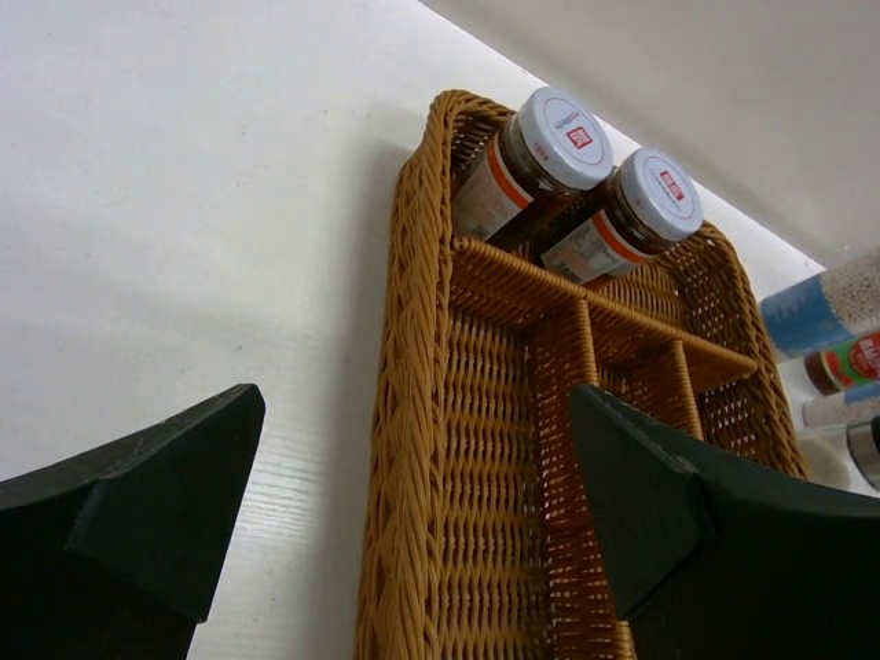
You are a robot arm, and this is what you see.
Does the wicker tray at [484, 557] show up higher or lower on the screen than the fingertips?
Lower
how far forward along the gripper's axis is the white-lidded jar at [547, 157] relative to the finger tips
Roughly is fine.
Approx. 168 millimeters
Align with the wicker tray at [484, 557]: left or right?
Right
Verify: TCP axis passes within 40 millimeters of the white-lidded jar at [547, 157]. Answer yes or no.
No
